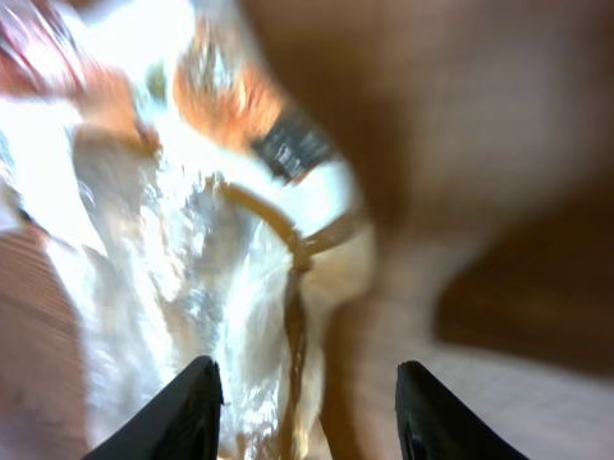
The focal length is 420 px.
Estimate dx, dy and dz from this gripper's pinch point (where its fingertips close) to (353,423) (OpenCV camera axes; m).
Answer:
(0.012, 0.024, 0.030)

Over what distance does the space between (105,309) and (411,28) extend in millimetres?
161

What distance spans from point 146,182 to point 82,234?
54 mm

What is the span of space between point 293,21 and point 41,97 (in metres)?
0.11

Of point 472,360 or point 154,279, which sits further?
point 154,279

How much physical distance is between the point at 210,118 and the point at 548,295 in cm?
8.8

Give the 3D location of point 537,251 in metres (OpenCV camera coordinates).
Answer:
(0.046, 0.004, 0.081)

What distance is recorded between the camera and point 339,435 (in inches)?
5.09

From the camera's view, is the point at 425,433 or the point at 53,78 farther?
the point at 53,78

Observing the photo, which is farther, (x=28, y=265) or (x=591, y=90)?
(x=28, y=265)

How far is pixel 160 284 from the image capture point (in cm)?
14.7

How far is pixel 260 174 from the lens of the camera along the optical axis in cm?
10.6

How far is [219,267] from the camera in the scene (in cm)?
12.6

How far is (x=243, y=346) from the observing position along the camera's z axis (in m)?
0.13

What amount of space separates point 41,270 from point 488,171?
203 millimetres

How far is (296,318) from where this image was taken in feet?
0.39

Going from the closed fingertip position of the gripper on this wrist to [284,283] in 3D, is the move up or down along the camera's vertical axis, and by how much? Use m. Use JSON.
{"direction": "up", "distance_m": 0.020}

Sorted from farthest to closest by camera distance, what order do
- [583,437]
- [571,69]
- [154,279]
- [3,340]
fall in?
[3,340] > [154,279] > [583,437] > [571,69]

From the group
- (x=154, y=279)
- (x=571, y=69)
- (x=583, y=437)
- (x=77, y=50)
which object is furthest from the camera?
(x=154, y=279)

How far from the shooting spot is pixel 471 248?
0.09 m

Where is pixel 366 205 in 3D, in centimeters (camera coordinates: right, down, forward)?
(1.4, -0.6, 9.4)

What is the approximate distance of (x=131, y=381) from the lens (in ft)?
0.61

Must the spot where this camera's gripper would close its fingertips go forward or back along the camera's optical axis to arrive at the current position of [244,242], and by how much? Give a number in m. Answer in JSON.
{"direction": "forward", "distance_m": 0.022}

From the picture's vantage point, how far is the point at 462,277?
91 millimetres

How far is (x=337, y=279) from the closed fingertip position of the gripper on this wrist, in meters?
0.03

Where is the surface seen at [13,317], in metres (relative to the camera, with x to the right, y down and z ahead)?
(-0.170, 0.051, 0.244)

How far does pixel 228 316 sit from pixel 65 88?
3.58 inches
